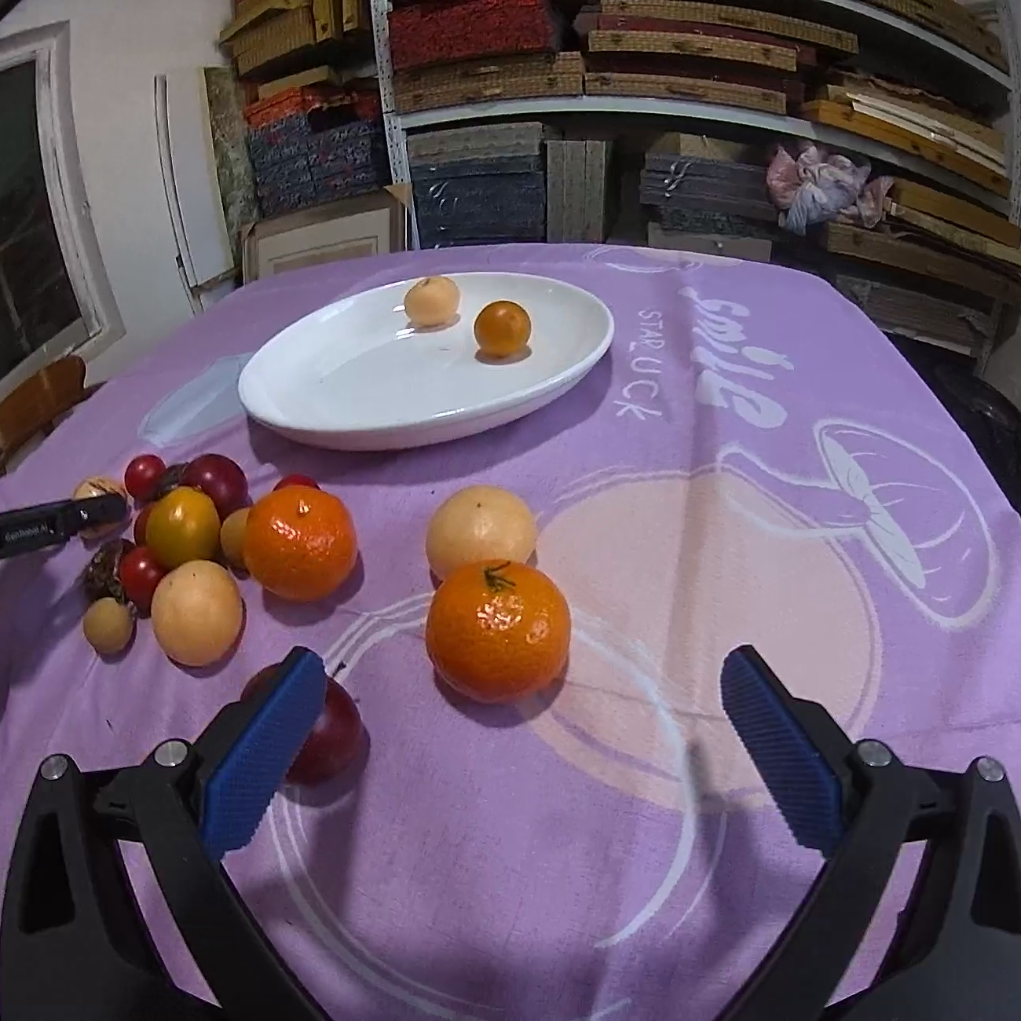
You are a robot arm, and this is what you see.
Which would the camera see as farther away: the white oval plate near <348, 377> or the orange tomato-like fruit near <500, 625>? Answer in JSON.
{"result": "white oval plate"}

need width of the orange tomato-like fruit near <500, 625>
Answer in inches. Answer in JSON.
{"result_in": 1.7}

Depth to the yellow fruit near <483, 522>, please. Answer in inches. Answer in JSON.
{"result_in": 7.0}

